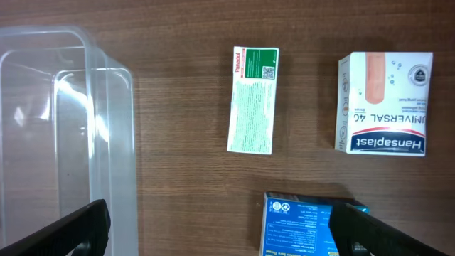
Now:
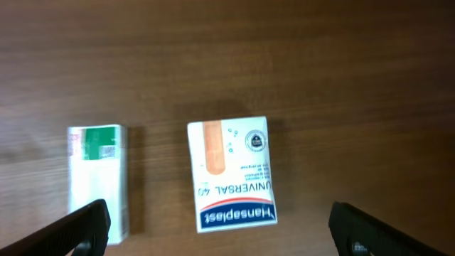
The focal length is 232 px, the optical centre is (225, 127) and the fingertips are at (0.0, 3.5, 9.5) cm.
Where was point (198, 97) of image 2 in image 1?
[346, 32]
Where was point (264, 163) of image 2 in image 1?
[423, 98]
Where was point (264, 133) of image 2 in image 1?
[429, 69]
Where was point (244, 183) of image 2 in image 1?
[400, 114]
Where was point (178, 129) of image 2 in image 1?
[321, 62]
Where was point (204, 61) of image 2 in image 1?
out of view
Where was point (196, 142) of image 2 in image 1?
[358, 71]
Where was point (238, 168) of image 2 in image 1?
[396, 100]
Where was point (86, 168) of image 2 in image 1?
[247, 84]
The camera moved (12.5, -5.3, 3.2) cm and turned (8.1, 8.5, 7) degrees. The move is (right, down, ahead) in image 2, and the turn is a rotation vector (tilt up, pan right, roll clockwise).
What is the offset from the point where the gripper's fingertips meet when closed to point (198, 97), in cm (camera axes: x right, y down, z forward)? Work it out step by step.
In image 1: (346, 32)
Lens distortion: small
With the camera's turn undone = (346, 32) rotated by (-8.1, -8.5, -7) degrees = (292, 62)
Shift in x = 292 − 198 = 94 px
Pixels from centre = 292 − 225 = 67 px
Depth = (focal length × move right − pixels from centre × move ahead) ÷ shift = (232 × 12.5 − 67 × 3.2) ÷ 94 = (2900 − 214.4) ÷ 94 = 2685.6 ÷ 94 = 28.6 cm
Right of the camera = (x − centre x) × depth ÷ focal length = (198 − 225) × 28.6 ÷ 232 = -3.3 cm
Down from the camera = (y − centre y) × depth ÷ focal length = (97 − 127) × 28.6 ÷ 232 = -3.7 cm
From the fingertips = (right, down, depth) − fingertips = (-3.3, -3.7, 28.6) − (0.0, 3.5, 9.5) = (-3.3, -7.2, 19.1) cm
Is that point where the fingertips would close? no
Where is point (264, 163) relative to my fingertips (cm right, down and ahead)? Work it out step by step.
In image 1: (423, 98)
Lens distortion: small
With the camera's turn undone = (423, 98) rotated by (-8.1, -8.5, -7) degrees = (365, 113)
Shift in x = 365 − 264 = 101 px
Pixels from centre = 365 − 225 = 140 px
Depth = (focal length × move right − pixels from centre × move ahead) ÷ shift = (232 × 12.5 − 140 × 3.2) ÷ 101 = (2900 − 448) ÷ 101 = 2452 ÷ 101 = 24.3 cm
Right of the camera = (x − centre x) × depth ÷ focal length = (264 − 225) × 24.3 ÷ 232 = 4.1 cm
Down from the camera = (y − centre y) × depth ÷ focal length = (163 − 127) × 24.3 ÷ 232 = 3.8 cm
From the fingertips = (right, down, depth) − fingertips = (4.1, 3.8, 24.3) − (0.0, 3.5, 9.5) = (4.1, 0.3, 14.8) cm
Is that point where the fingertips would close? no
